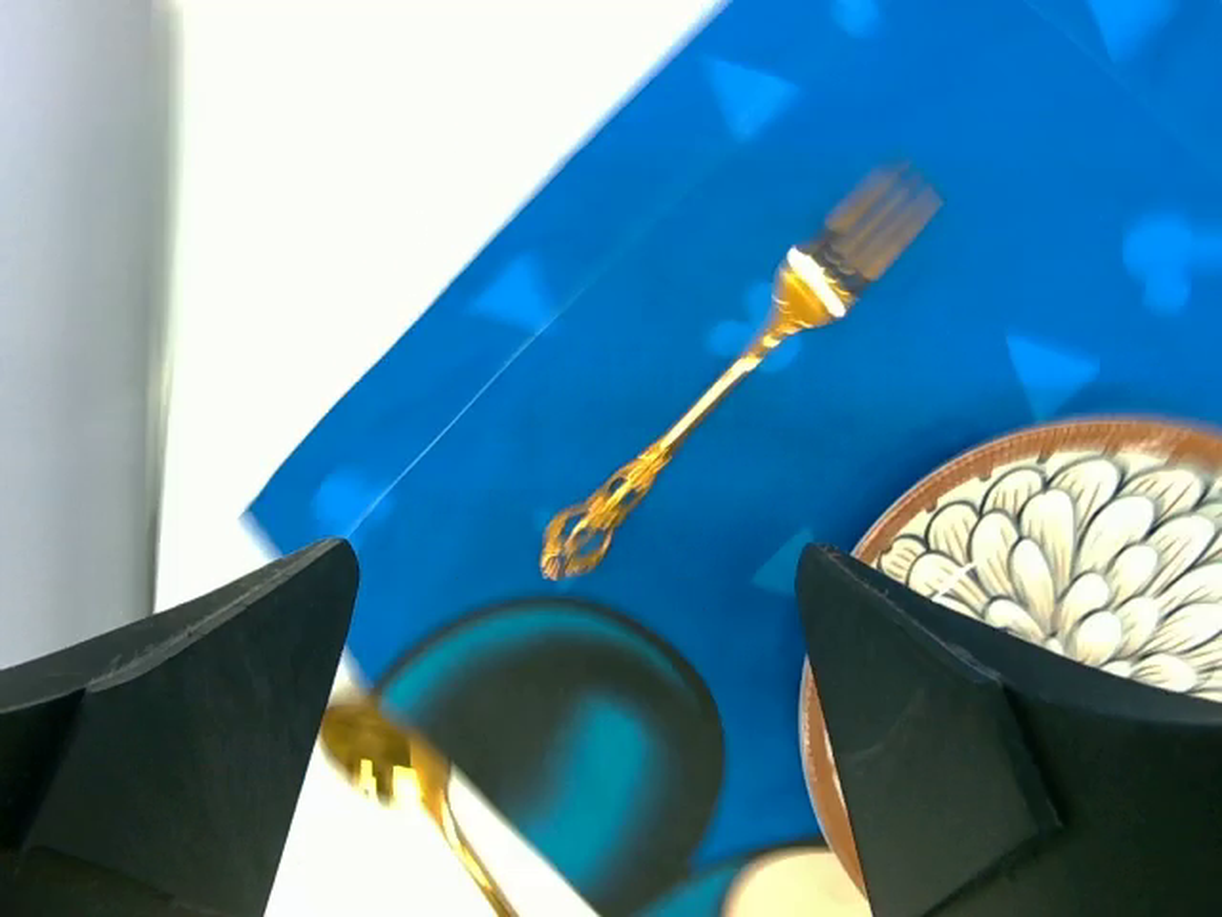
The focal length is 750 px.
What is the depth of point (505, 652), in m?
0.306
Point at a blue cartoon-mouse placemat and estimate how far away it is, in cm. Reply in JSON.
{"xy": [617, 705], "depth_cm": 30.1}
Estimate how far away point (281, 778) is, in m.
0.116
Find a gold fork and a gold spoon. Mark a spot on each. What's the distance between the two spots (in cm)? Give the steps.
Gold fork: pixel (825, 276), depth: about 28.5 cm
Gold spoon: pixel (388, 759), depth: about 30.3 cm
Difference in the image plane: about 25.8 cm
Depth difference = 30.3 - 28.5 = 1.8 cm
Total distance = sqrt(difference in the image plane^2 + depth difference^2) = sqrt(25.8^2 + 1.8^2) = 25.9 cm
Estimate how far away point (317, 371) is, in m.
0.314
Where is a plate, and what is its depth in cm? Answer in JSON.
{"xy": [1072, 535], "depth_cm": 27.1}
